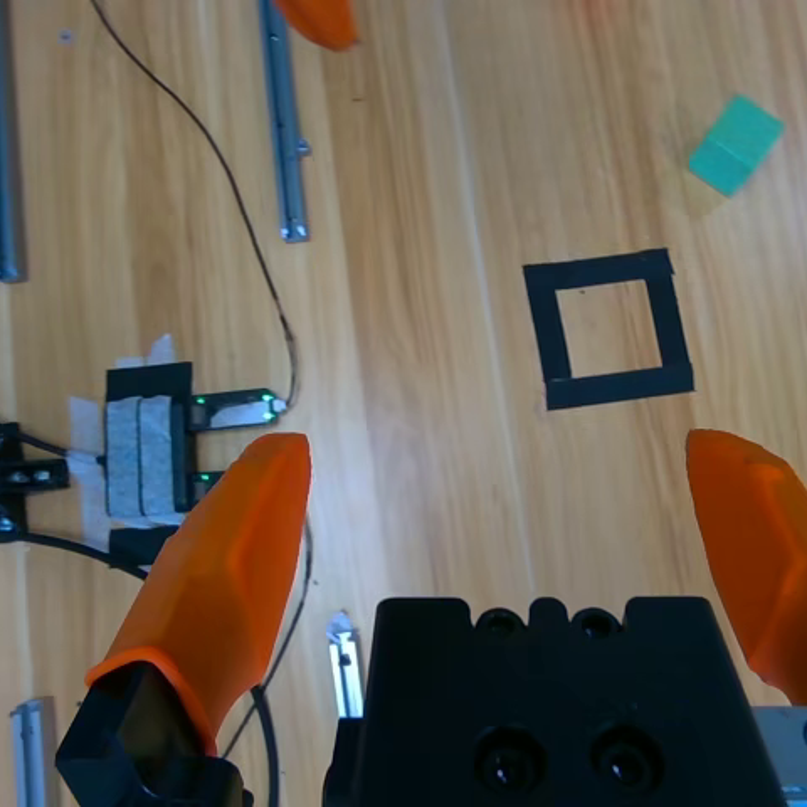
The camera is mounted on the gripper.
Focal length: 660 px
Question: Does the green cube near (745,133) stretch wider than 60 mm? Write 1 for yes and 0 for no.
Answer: 0

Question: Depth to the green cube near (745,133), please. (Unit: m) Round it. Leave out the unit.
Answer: 0.43

